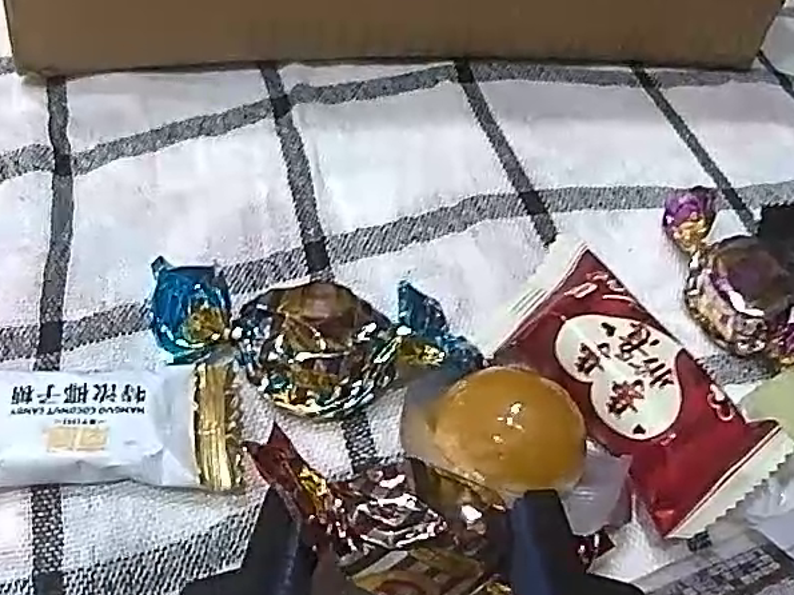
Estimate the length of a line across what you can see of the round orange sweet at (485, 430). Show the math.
Real size ≈ 2.7 cm
Opposite edges: (430, 430), (586, 430)
Size in the image = 586 − 430 = 156 px
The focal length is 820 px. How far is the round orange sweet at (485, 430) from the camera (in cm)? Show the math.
Depth = focal length × real size ÷ size in the image = 820 × 2.7 ÷ 156 = 14.2 cm
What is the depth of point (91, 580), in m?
0.122
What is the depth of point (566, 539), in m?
0.104
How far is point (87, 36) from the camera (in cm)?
19.0
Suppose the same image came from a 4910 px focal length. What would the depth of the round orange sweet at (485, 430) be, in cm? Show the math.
Depth = focal length × real size ÷ size in the image = 4910 × 2.7 ÷ 156 = 85.0 cm
